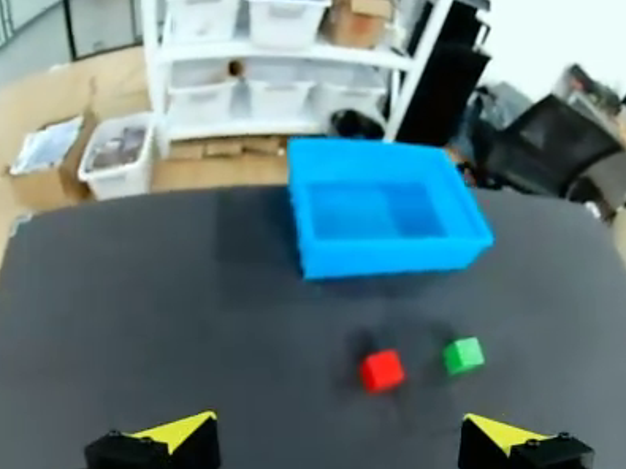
**Question:** camera to the spot at x=522, y=251 distance pls
Use a full sentence.
**Answer:** The camera is separated from the spot at x=522, y=251 by 46.8 centimeters.

**Question:** which is deeper the spot at x=339, y=225 or the spot at x=118, y=160
Use a full sentence.
**Answer:** Seen from the camera, of the spot at x=339, y=225 and the spot at x=118, y=160 the further one is the spot at x=118, y=160.

**Question:** Is it the case that the spot at x=396, y=249 is closer to the camera than the spot at x=282, y=189?
**Answer:** yes

**Question:** Of the spot at x=286, y=94 and the spot at x=393, y=270, which one is farther from the camera? Use a full sentence.
**Answer:** Measured from the camera, the farther of the spot at x=393, y=270 and the spot at x=286, y=94 is the spot at x=286, y=94.

**Question:** How far apart are the spot at x=396, y=249 and the spot at x=286, y=94 in real space, point to point? Use a full sentence.
**Answer:** In the real scene, the spot at x=396, y=249 and the spot at x=286, y=94 are separated by 125.3 centimeters, point to point.

